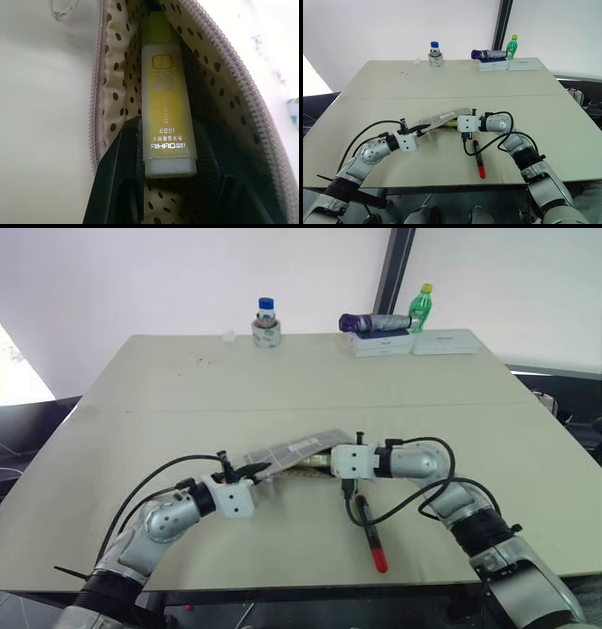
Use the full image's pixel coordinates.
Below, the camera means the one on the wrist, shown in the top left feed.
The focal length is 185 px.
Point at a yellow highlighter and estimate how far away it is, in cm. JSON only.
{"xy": [166, 102], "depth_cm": 8.9}
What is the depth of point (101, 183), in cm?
5.7
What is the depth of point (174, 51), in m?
0.098
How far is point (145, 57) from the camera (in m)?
0.100
